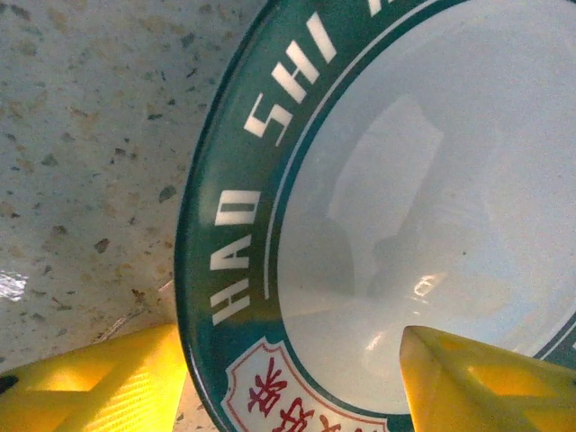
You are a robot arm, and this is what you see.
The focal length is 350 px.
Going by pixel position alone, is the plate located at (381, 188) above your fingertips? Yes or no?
yes
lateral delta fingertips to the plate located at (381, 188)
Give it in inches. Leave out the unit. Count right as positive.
0.9
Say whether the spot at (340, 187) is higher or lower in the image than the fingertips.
higher
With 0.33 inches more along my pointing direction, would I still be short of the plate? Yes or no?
yes
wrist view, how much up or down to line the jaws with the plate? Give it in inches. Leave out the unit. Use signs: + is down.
-1.4
